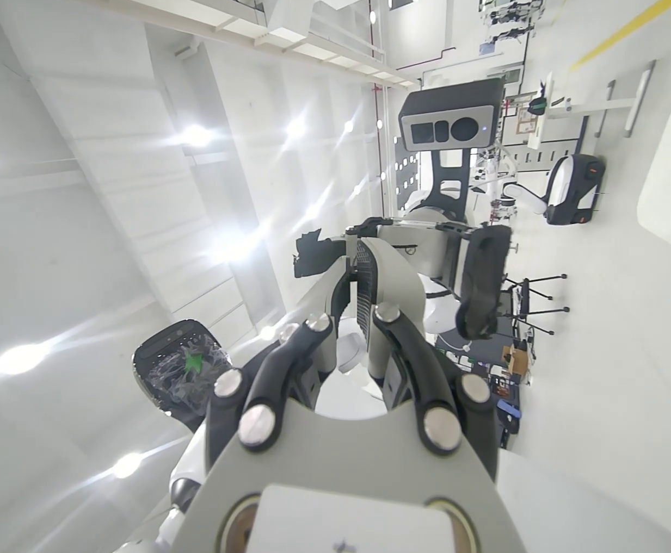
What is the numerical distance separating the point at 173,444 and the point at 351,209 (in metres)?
5.665

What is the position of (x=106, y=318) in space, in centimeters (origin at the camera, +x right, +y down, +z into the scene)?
(-275.4, 47.8, 320.8)

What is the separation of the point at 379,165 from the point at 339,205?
2.112 metres

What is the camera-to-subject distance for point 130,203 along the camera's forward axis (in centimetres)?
278.9

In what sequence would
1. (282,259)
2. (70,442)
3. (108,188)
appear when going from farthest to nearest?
(282,259)
(70,442)
(108,188)

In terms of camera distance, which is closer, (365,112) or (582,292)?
(582,292)

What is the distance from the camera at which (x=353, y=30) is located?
498.5 cm

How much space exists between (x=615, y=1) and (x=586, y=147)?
3.635 feet

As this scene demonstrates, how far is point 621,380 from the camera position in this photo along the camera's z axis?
140.3cm

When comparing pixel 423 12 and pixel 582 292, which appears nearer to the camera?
pixel 582 292

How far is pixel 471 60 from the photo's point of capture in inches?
196.70

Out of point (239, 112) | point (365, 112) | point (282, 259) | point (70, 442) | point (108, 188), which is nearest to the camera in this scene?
point (108, 188)

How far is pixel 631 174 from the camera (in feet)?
4.746

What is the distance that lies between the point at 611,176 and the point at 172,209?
4.470m

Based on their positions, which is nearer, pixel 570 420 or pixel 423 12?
pixel 570 420

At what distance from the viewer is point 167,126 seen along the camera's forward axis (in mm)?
2928

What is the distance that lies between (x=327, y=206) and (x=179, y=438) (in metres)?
4.911

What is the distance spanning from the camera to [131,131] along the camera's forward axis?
2.632m

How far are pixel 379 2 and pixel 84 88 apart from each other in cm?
654.4

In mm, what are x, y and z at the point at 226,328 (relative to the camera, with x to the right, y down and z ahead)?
(-1823, 838, 4312)

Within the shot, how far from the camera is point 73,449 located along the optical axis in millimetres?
3108

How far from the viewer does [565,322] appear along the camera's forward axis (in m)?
2.385

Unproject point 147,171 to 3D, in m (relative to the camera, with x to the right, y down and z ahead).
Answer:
(-2.148, -1.231, 2.834)
